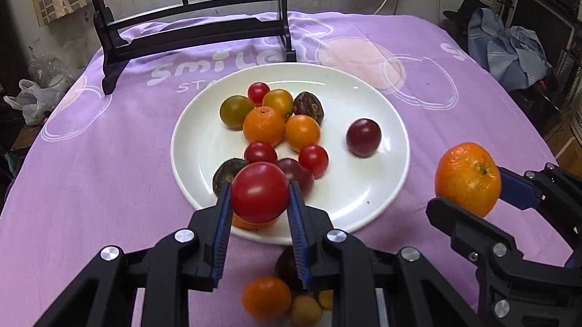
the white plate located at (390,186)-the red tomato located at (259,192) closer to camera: The red tomato
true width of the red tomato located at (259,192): 2.5 cm
